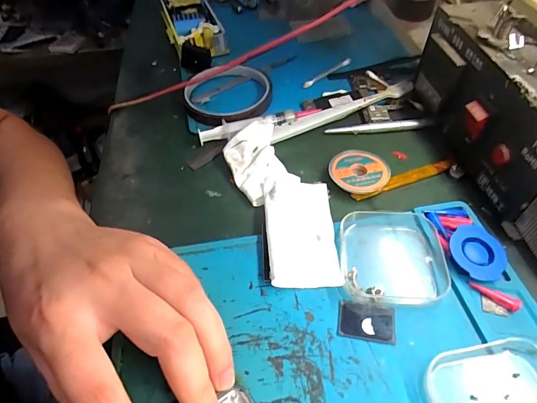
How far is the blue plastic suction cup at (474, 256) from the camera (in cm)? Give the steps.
Edges: (453, 232), (501, 276)
Actual span ≈ 4.2 cm
Span in pixels = sqrt((501 - 453)^2 + (276 - 232)^2) = 65 px
Focal length ≈ 360 px
Depth = focal length * actual span / span in pixels = 360 * 4.2 / 65 = 23.3 cm
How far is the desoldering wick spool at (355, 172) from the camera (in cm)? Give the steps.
Edges: (328, 172), (390, 172)
Actual span ≈ 4.9 cm
Span in pixels = 390 - 328 = 62 px
Depth = focal length * actual span / span in pixels = 360 * 4.9 / 62 = 28.5 cm
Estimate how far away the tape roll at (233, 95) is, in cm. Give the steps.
Edges: (185, 105), (271, 84)
Actual span ≈ 8.5 cm
Span in pixels = sqrt((271 - 185)^2 + (105 - 84)^2) = 89 px
Depth = focal length * actual span / span in pixels = 360 * 8.5 / 89 = 34.4 cm
